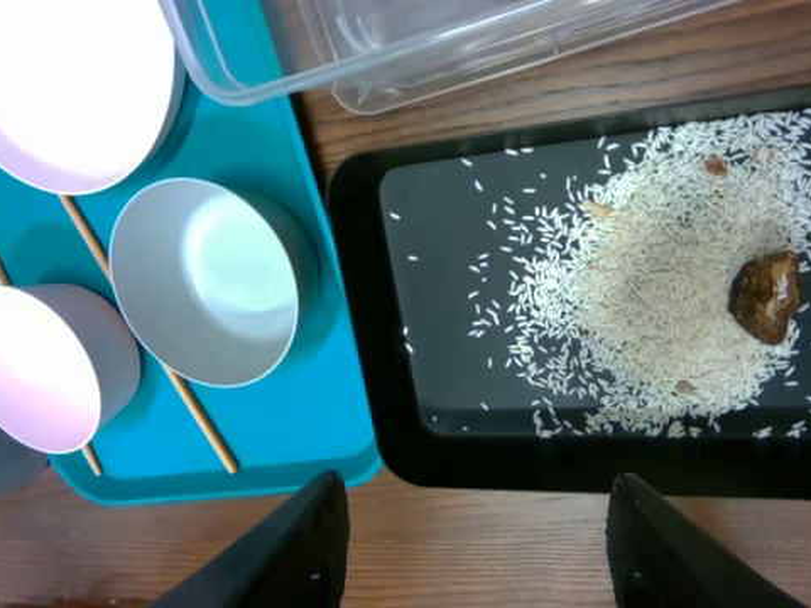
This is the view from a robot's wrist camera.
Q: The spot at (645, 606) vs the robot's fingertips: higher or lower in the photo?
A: lower
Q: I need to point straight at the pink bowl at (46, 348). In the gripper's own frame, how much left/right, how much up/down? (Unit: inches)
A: left by 12.0 in, down by 4.7 in
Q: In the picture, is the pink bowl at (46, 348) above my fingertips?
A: yes
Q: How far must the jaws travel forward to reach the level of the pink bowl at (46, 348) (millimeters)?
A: 262 mm
